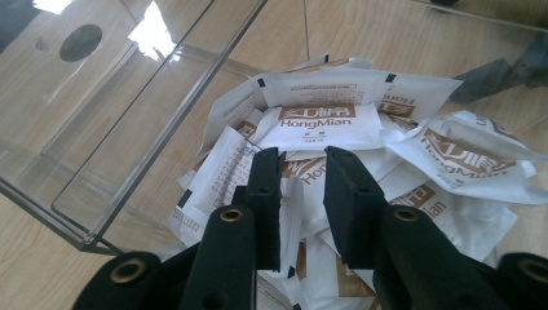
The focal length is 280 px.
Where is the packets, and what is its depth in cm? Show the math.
Location: (317, 119)
Opposite edges: (256, 131), (381, 126)
Size in the image = sqrt((381 - 256)**2 + (131 - 126)**2) = 125 px
True size ~ 6.6 cm
Distance from the camera = focal length * true size / size in the image = 280 * 6.6 / 125 = 14.8 cm
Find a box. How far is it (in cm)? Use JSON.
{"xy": [76, 97], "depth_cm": 26.6}
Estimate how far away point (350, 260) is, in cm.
7.8
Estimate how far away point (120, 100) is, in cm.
25.7
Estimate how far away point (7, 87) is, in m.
0.287
